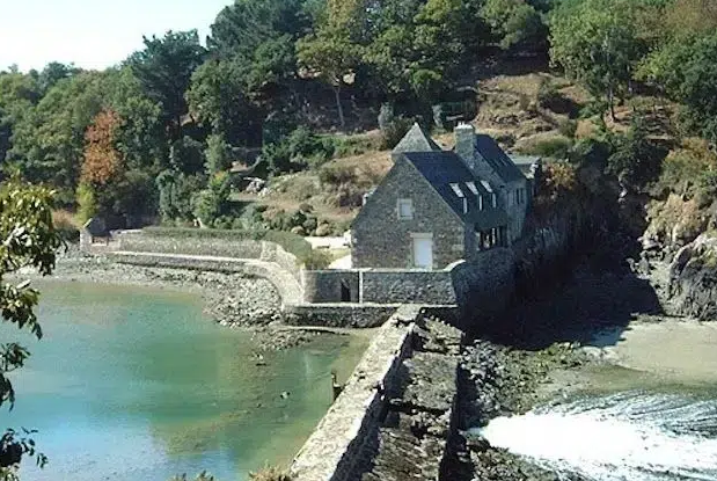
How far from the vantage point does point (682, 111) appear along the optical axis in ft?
165

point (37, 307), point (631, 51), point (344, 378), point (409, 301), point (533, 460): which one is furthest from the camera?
point (631, 51)

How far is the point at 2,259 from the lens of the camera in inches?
318

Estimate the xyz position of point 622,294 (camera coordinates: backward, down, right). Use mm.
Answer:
(-39943, 2138, 10368)

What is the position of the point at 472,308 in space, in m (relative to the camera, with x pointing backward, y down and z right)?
(-34.74, 2.35, 3.89)

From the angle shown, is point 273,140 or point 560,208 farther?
point 273,140

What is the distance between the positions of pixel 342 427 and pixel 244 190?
4416 cm

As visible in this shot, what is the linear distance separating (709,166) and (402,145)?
14872 mm

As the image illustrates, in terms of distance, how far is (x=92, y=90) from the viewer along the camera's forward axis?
77131mm

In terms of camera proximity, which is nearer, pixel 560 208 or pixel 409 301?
pixel 409 301

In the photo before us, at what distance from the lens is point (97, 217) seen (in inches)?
2561

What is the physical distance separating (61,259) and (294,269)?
2381 centimetres

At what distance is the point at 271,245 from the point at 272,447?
27.3 m

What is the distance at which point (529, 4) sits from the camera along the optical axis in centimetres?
8035

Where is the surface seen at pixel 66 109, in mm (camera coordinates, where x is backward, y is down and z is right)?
(-76075, -10002, -22299)

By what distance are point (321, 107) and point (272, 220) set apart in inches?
845

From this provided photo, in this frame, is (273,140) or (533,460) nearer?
(533,460)

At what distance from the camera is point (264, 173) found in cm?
6474

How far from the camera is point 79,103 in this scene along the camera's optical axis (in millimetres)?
73139

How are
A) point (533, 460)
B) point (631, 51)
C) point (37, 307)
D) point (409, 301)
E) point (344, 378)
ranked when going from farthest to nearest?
point (631, 51) → point (37, 307) → point (409, 301) → point (344, 378) → point (533, 460)

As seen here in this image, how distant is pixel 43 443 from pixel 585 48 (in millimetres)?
45777

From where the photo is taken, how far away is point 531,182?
46055 mm

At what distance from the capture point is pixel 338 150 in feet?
209
